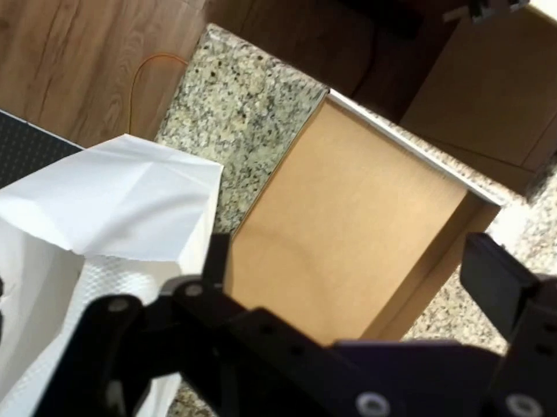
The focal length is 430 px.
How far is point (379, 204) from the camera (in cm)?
66.0
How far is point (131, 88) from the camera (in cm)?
134.2
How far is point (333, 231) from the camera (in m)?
0.666
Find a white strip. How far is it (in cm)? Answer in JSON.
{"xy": [341, 100], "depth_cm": 59.8}
